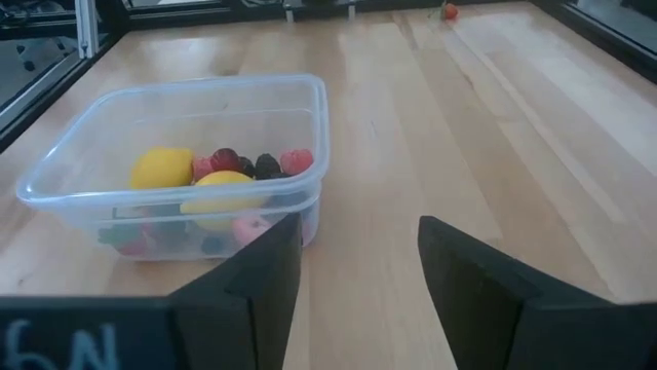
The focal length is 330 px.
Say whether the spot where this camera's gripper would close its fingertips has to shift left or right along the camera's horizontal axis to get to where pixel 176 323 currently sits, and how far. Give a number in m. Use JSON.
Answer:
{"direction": "left", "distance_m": 0.029}

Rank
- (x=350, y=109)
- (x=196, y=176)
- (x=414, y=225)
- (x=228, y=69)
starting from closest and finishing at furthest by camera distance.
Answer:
(x=414, y=225), (x=196, y=176), (x=350, y=109), (x=228, y=69)

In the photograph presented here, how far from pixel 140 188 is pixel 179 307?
0.24 m

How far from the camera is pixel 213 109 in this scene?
0.26 metres

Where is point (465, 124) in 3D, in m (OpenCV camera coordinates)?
(0.133, -0.060, 0.325)

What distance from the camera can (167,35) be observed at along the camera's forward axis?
0.55 metres

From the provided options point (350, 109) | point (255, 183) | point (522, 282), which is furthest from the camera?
point (350, 109)

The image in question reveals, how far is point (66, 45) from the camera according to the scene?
524mm

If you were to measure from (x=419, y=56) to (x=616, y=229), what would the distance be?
0.986ft

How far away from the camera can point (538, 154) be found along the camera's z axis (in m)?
0.29

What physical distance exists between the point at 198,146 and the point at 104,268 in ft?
0.38

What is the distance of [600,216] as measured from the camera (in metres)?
0.24

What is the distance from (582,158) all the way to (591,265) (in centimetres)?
11.3

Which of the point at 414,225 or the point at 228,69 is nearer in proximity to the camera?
the point at 414,225

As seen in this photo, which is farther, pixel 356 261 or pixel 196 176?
pixel 196 176

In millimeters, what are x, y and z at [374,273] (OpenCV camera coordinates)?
(29, 57, 217)

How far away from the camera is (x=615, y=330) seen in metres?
0.04

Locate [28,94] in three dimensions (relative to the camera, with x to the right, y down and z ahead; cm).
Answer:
(-37.3, -11.4, 41.0)

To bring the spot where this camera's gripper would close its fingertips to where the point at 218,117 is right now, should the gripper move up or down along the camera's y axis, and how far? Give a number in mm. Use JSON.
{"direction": "up", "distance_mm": 73}

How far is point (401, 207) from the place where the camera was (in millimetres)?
256

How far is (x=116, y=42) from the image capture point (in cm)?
54.5

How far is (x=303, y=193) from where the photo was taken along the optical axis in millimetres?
174

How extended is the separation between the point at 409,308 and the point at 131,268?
18.9cm

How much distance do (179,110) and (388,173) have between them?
17.6 cm

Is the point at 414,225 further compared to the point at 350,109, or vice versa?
the point at 350,109

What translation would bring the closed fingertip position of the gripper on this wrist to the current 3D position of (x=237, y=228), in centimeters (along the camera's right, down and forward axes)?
(-6.4, 0.6, 8.4)

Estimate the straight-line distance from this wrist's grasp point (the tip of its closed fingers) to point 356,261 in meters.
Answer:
0.12
